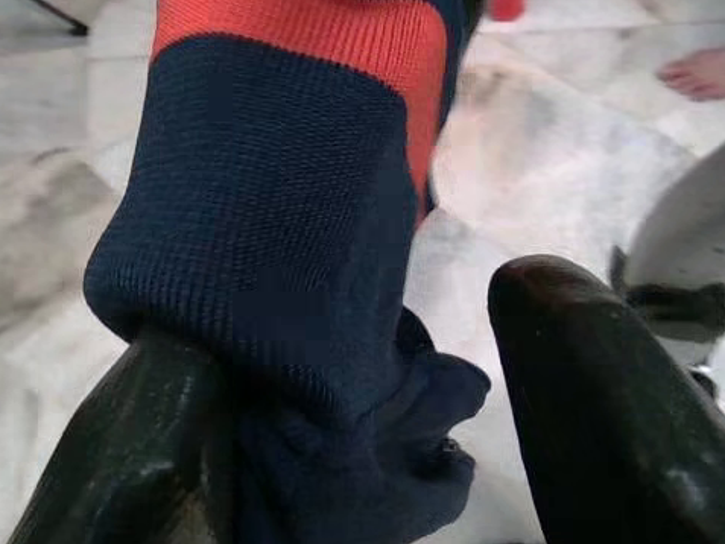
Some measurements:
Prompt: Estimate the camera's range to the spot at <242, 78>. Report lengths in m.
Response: approximately 0.081 meters

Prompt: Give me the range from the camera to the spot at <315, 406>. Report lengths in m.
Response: approximately 0.077 meters

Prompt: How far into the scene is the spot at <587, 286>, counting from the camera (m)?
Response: approximately 0.084 meters

